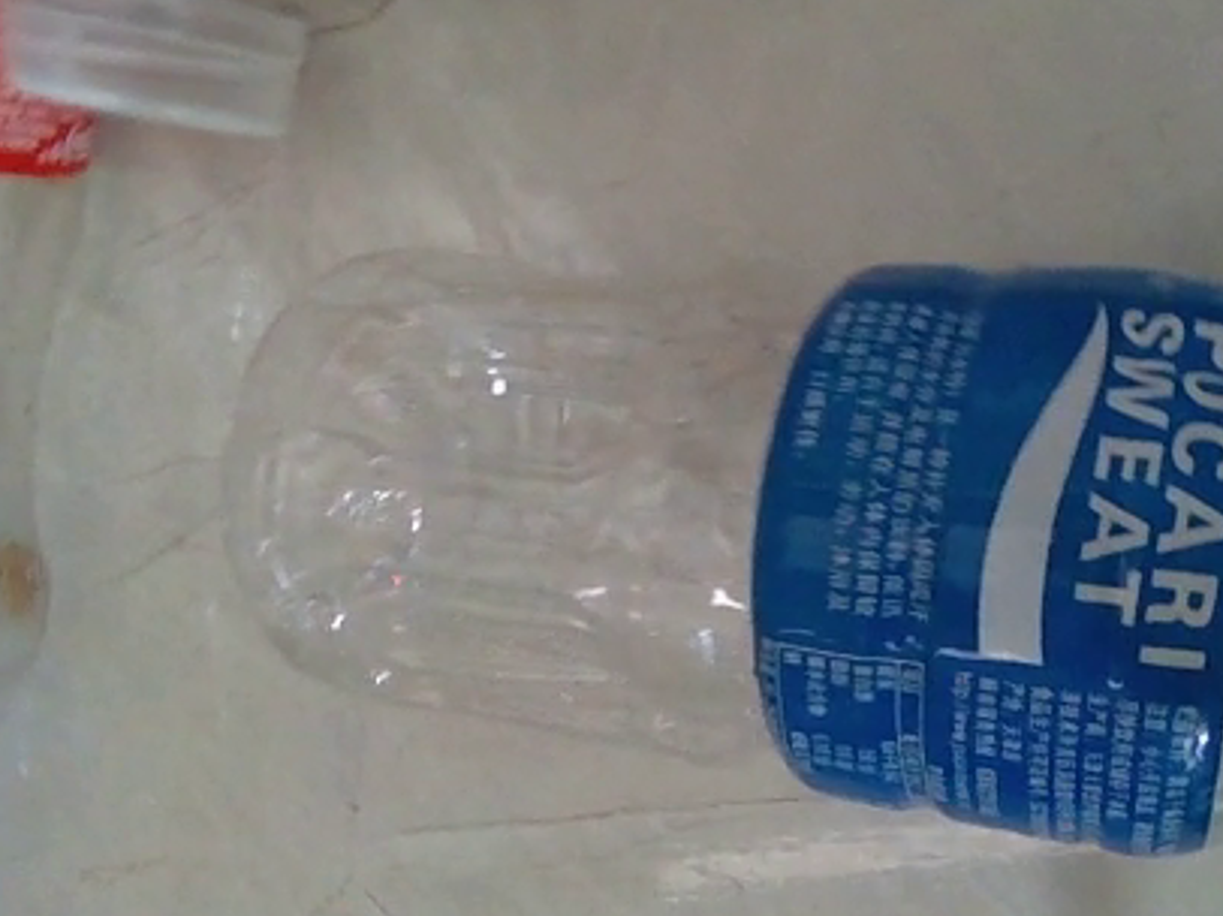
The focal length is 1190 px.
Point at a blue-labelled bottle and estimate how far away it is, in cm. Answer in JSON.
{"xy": [1067, 561], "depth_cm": 10.6}
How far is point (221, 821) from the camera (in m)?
0.251
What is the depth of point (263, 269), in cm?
21.3
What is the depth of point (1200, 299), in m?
0.117
